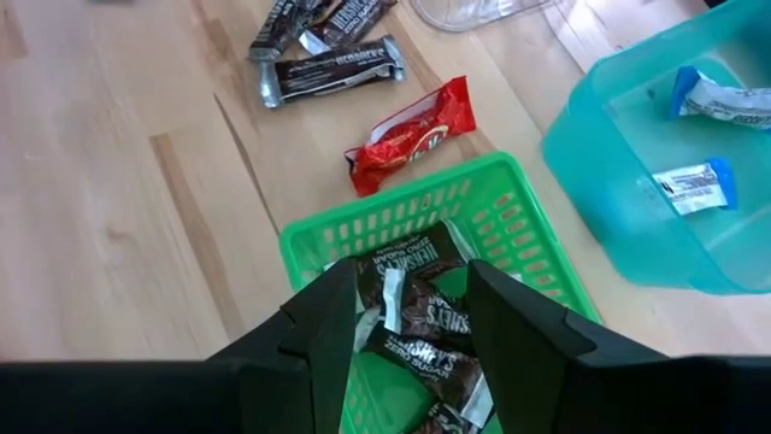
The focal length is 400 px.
Say how far the tool tip is from the small green basket at (398, 220). Round it. Answer: Looks like 9 cm.
